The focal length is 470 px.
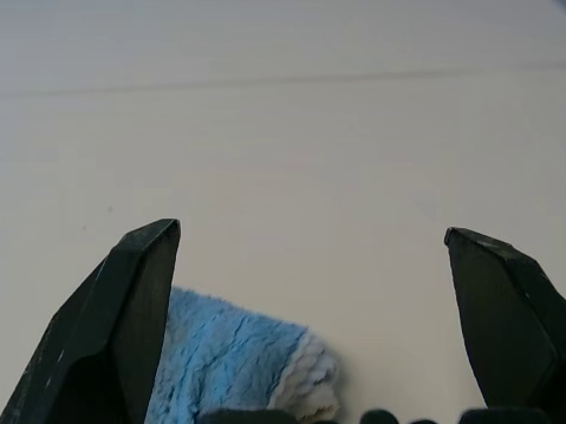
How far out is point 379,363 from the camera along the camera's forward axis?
210 millimetres

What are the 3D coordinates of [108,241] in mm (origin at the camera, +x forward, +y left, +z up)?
(295, 111, -19)

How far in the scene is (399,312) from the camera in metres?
0.229

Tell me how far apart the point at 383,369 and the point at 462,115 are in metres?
0.220

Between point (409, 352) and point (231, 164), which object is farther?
point (231, 164)

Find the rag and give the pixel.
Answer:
(220, 377)

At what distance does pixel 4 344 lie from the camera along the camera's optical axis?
251mm

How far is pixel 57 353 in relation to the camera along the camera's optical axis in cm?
7.2

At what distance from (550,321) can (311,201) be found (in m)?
0.224

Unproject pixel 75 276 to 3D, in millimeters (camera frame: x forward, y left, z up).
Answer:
(278, 125, -39)

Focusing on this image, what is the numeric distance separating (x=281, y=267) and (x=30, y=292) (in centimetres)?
15.3

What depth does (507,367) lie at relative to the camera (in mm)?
92

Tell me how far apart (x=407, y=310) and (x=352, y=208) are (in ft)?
0.270

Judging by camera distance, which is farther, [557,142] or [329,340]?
[557,142]

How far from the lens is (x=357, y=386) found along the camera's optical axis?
0.204m

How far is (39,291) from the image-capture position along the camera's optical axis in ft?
0.906

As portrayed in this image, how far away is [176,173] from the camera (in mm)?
348
